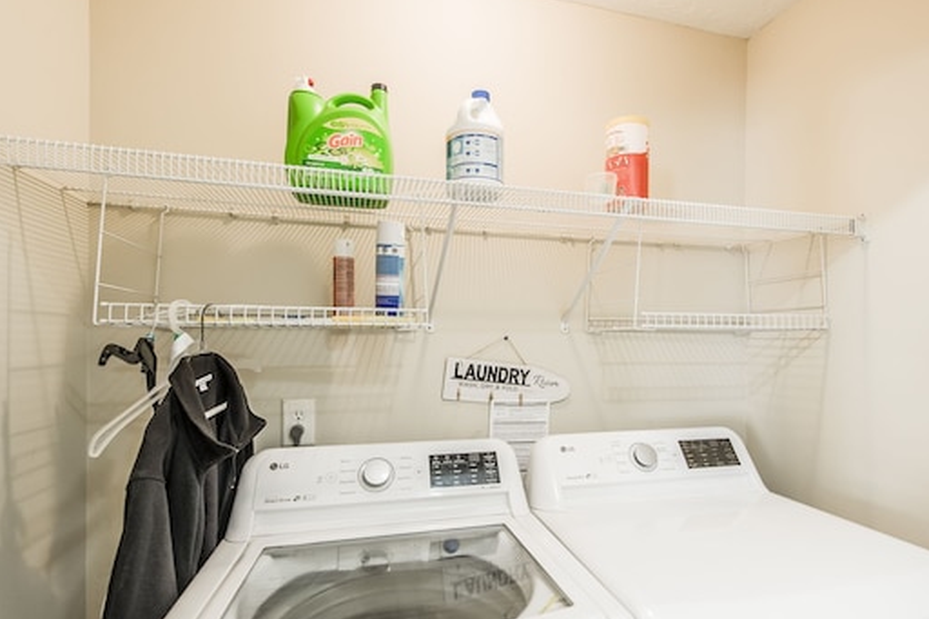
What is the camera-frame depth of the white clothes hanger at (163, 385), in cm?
103.0
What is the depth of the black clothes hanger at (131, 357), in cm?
104.8
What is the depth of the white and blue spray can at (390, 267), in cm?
125.7
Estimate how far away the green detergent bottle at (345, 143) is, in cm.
112.3
